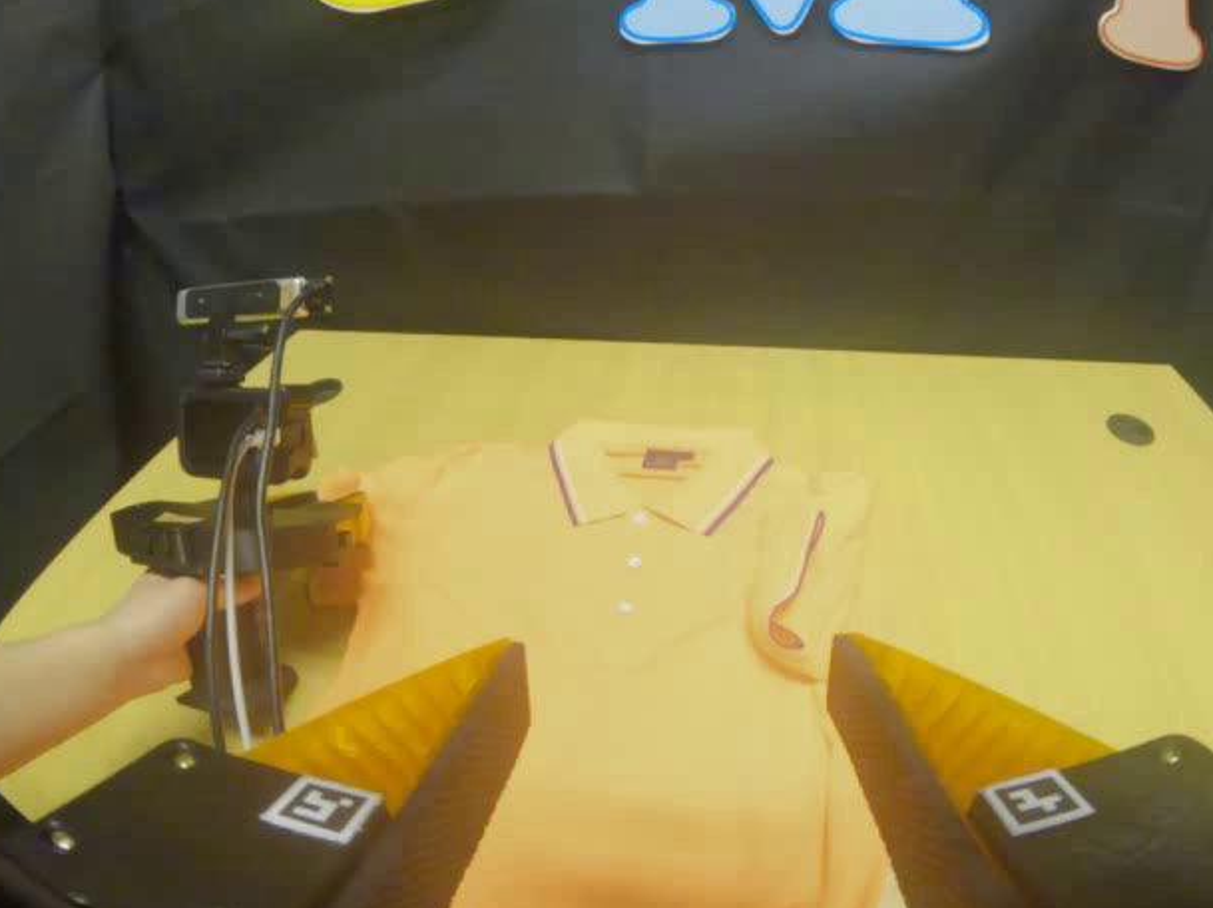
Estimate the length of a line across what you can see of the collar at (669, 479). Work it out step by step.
True size ≈ 15.6 cm
Edges: (554, 471), (755, 485)
Size in the image = √((755 - 554)² + (485 - 471)²) = 201 px
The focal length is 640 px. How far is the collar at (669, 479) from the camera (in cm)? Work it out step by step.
Depth = focal length · true size / size in the image = 640 · 15.6 / 201 = 49.7 cm
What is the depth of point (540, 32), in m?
0.543
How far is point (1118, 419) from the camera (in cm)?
52.0
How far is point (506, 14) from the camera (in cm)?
53.6
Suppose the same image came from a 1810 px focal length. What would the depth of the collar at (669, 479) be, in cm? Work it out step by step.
Depth = focal length · true size / size in the image = 1810 · 15.6 / 201 = 140.5 cm
